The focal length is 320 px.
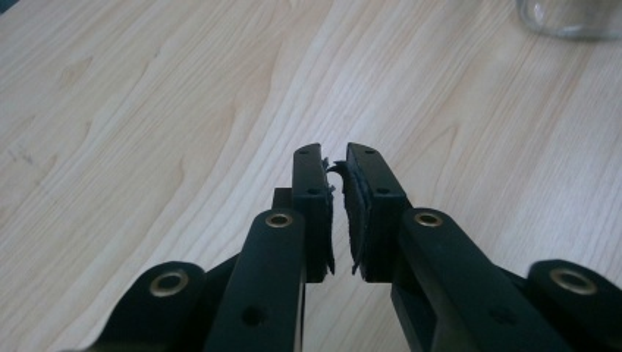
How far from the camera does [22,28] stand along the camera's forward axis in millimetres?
317

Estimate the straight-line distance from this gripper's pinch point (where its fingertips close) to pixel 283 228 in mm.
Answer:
41

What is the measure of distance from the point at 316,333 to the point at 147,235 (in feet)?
0.367

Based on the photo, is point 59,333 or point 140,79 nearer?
point 59,333

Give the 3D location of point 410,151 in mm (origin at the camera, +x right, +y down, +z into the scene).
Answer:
(55, -13, 172)

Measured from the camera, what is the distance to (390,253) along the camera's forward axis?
0.086 metres

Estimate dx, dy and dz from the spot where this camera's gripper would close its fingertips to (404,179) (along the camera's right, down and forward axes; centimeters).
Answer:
(3.9, -0.4, 5.4)

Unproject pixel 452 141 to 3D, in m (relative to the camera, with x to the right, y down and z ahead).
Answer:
(0.077, -0.018, 0.170)

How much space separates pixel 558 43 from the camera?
0.184 meters

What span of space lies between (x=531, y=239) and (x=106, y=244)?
22.5 cm

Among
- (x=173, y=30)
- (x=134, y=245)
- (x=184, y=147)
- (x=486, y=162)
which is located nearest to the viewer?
(x=486, y=162)

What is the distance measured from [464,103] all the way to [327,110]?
0.255ft

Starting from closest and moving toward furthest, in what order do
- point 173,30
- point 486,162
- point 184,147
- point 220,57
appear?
1. point 486,162
2. point 184,147
3. point 220,57
4. point 173,30

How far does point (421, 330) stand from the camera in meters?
0.070

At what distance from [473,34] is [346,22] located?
0.271 ft

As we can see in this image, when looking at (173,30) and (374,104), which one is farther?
(173,30)

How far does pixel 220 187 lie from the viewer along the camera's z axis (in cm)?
18.7

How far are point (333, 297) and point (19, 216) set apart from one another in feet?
0.700

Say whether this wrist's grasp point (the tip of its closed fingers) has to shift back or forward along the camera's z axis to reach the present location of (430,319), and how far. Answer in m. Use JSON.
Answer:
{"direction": "back", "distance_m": 0.041}

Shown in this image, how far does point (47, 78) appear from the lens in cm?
27.0

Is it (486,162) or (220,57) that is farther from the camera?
(220,57)

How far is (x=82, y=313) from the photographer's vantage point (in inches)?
6.73

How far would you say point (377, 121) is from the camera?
7.27 inches

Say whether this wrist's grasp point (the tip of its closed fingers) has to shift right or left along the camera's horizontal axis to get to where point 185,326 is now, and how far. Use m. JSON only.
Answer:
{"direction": "left", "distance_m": 0.031}

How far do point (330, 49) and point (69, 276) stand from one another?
8.39 inches

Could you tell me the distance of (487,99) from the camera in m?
0.176

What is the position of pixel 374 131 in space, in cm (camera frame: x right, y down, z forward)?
(3.7, -2.5, 18.2)
